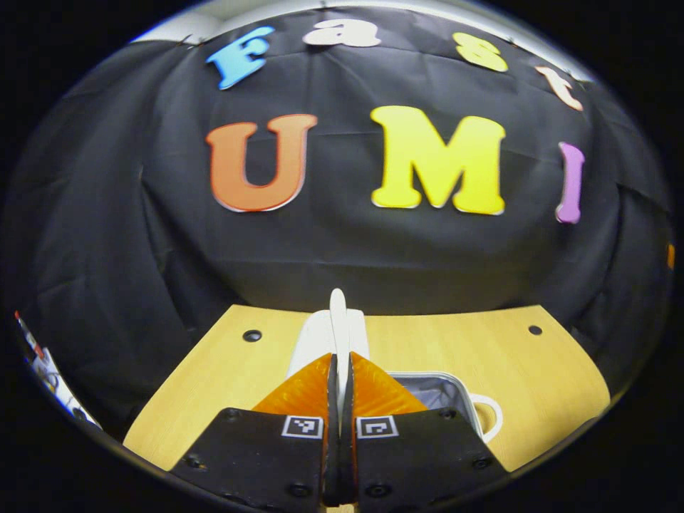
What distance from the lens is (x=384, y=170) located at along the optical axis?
1.541 feet

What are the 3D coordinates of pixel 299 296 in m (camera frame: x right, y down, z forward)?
(-0.118, 0.126, 0.610)

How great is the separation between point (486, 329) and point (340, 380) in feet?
2.002

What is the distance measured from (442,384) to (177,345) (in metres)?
0.806

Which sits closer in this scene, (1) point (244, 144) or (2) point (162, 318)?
(1) point (244, 144)

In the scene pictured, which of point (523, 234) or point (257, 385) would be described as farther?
point (523, 234)

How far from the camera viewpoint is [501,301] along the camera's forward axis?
0.571m

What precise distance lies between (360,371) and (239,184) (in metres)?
0.561

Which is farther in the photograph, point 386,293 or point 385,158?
point 386,293

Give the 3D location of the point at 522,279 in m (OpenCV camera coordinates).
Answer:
(0.552, 0.078, 0.529)

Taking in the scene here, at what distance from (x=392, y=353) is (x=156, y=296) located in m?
0.722

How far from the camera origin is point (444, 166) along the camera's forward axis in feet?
1.449

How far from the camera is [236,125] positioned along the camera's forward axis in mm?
458

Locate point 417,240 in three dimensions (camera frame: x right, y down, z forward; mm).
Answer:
(179, -44, 518)

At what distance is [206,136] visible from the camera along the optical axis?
47.0 centimetres

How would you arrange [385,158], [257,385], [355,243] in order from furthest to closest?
[355,243]
[385,158]
[257,385]

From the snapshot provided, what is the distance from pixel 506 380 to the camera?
1.095 ft

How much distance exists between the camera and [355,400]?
8.4 cm

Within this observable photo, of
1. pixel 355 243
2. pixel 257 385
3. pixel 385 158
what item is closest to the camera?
pixel 257 385

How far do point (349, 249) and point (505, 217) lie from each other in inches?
16.50

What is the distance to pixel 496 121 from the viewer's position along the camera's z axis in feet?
1.221

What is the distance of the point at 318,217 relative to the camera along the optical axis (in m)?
0.526

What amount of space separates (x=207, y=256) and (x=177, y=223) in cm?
15.7
